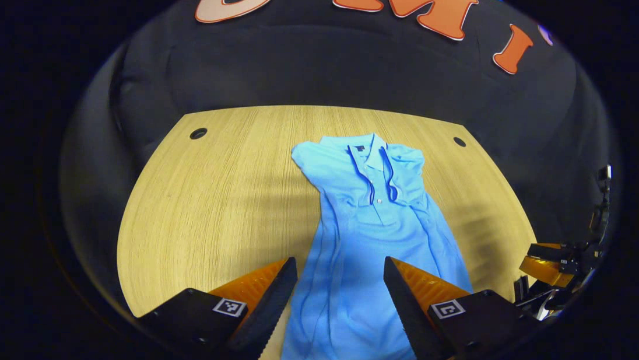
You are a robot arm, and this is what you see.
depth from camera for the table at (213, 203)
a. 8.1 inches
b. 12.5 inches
b
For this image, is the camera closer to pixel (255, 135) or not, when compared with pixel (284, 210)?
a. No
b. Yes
a
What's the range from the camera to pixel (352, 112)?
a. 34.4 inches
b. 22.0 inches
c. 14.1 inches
b
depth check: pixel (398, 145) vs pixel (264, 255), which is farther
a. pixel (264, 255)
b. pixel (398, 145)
b
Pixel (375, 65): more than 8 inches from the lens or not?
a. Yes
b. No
a
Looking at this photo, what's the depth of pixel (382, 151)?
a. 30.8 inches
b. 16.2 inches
b
